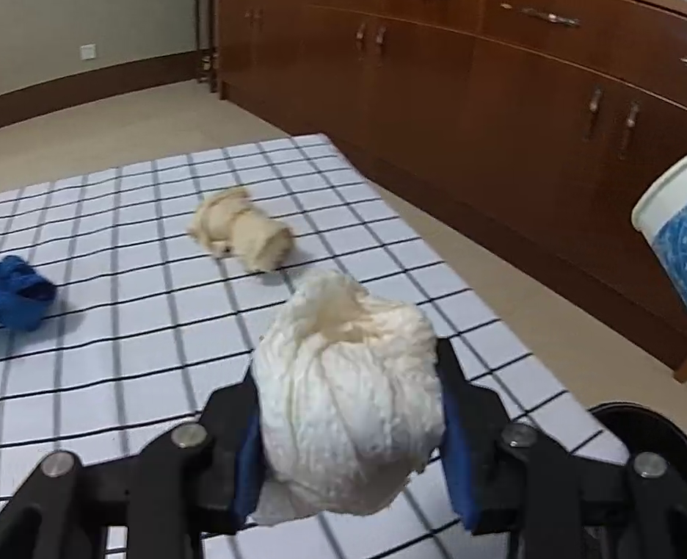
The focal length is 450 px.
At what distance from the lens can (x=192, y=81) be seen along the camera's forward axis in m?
2.463

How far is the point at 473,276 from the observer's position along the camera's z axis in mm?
1113

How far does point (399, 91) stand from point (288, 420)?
4.242 feet

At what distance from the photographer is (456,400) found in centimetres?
8.9

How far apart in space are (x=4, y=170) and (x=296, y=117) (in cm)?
133.1

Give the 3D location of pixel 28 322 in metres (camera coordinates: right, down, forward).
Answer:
(-0.232, 0.038, 0.272)

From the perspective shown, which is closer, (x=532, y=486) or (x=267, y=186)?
(x=532, y=486)

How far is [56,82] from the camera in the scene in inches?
77.87

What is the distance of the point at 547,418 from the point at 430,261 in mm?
172

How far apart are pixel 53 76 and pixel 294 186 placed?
7.828 feet

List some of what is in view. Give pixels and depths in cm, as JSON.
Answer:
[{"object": "beige wad", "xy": [240, 234], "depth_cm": 34.0}, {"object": "long wooden sideboard", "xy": [511, 65], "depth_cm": 91.1}, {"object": "crumpled white paper wad", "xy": [346, 396], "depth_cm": 8.5}]

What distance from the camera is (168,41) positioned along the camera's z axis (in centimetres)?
225.3

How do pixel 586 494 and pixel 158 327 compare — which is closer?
pixel 586 494

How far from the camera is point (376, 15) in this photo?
3.831 ft

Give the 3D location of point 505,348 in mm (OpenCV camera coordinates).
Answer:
(113, 50, 298)

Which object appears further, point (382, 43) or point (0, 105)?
point (0, 105)

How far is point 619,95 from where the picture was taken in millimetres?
738

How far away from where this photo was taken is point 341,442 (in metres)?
0.080
